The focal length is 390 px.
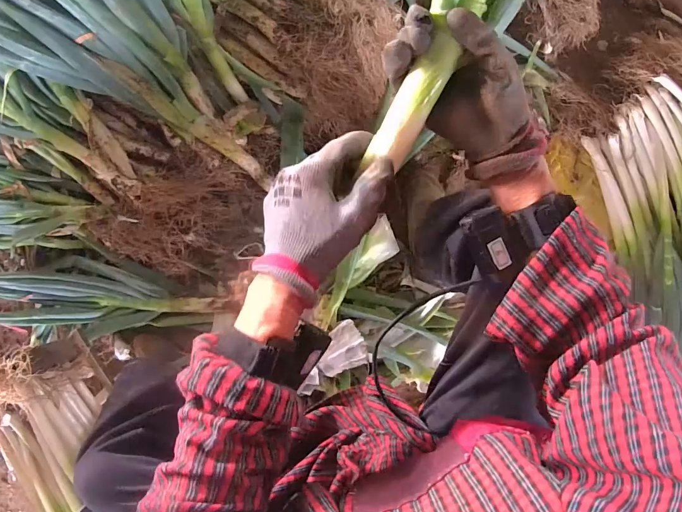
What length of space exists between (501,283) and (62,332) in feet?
3.310

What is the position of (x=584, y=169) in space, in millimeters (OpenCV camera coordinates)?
(575, -214, 776)

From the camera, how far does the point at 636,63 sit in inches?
25.23

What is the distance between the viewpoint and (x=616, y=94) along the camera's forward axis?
704 millimetres

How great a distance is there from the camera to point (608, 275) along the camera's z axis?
0.263 meters

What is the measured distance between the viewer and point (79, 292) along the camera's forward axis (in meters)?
0.752

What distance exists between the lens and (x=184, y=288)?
0.757 m

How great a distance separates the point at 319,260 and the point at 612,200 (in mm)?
783

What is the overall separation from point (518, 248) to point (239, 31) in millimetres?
601

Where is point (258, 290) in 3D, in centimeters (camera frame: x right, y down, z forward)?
(-6.3, 2.5, 29.1)

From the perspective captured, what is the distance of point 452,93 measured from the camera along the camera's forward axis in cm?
29.3

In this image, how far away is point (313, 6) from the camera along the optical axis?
534 mm

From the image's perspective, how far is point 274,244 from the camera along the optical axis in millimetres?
297

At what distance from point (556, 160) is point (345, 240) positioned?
0.739 metres

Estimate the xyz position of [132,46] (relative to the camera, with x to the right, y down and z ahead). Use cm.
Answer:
(-35.8, -36.4, 52.4)

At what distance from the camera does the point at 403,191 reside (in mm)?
798
